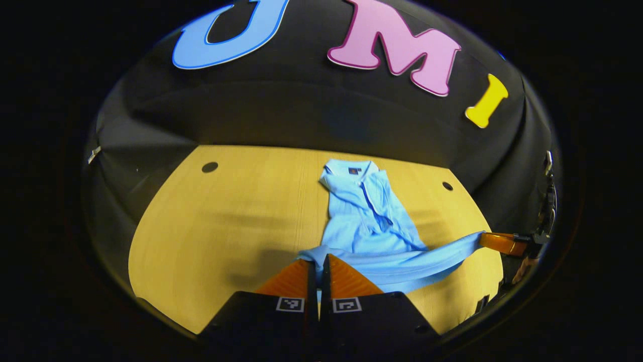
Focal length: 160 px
how far the wooden table @ x=236, y=231 from the spot at x=194, y=198
Answer: About 170 millimetres apart.
Need depth of the wooden table @ x=236, y=231 from the camera.
Answer: Its depth is about 282 millimetres.
Less than 200 millimetres from the camera: is that where the light blue polo shirt @ x=368, y=211 is?
Answer: no
how far away is the spot at x=429, y=137 from the camera in this shot
Answer: It's roughly 437 millimetres from the lens.
What's the depth to the spot at x=230, y=146?
Answer: Approximately 500 millimetres.
how far away is the spot at x=356, y=196 from the camera in this shot
Answer: Depth: 373 millimetres.
